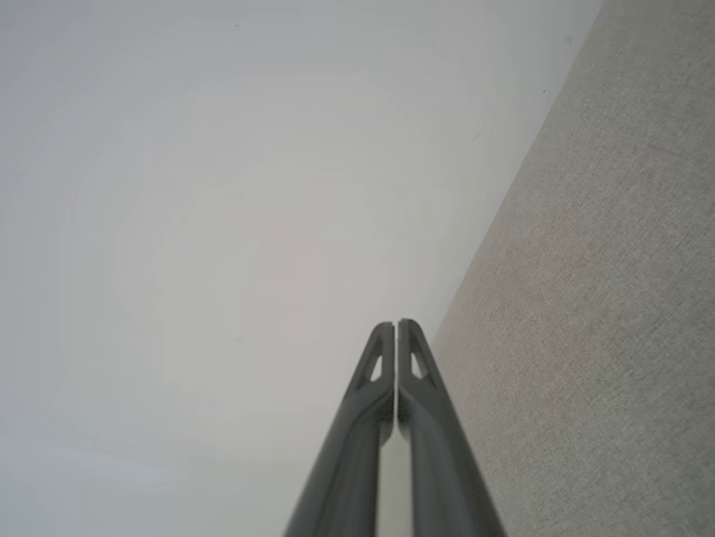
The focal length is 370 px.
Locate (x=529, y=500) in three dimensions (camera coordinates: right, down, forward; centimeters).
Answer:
(10.7, 14.5, 22.0)

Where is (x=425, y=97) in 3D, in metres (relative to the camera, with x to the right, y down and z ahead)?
(0.092, -0.230, 0.489)

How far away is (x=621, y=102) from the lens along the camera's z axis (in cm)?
23.2

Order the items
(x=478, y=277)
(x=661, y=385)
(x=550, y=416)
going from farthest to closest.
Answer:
(x=478, y=277)
(x=550, y=416)
(x=661, y=385)

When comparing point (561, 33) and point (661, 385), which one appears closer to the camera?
point (661, 385)

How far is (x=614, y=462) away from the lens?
0.17 metres

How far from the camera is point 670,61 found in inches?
7.76

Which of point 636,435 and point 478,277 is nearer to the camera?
point 636,435

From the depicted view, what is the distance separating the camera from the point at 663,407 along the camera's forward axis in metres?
0.15

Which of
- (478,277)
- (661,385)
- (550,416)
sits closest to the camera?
(661,385)

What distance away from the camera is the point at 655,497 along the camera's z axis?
0.485 feet

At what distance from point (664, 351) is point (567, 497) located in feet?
0.32

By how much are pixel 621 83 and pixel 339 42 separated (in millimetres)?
349

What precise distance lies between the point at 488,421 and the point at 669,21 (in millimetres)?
302

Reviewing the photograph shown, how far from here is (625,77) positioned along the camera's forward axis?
236mm

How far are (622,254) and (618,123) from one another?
98 millimetres

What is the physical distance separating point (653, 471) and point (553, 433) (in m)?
0.07

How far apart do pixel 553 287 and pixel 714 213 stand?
11.1 centimetres

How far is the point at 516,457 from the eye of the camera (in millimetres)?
243

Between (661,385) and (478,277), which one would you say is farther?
(478,277)

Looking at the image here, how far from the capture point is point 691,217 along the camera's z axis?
0.16 metres

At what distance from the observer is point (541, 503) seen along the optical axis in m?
0.21

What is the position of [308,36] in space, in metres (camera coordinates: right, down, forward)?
(-0.062, -0.294, 0.470)
